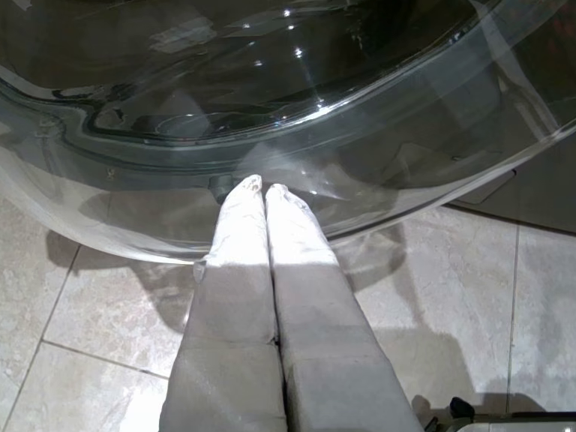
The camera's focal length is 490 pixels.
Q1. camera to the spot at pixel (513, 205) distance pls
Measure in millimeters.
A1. about 780 mm

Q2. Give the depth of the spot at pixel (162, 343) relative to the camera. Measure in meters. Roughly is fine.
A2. about 0.67 m

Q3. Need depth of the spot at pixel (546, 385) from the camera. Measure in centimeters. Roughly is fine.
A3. about 73 cm

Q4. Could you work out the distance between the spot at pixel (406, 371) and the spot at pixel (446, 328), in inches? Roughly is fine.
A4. about 4 in

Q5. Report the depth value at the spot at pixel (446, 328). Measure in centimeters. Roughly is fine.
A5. about 74 cm

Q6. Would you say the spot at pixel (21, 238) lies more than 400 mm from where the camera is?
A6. yes

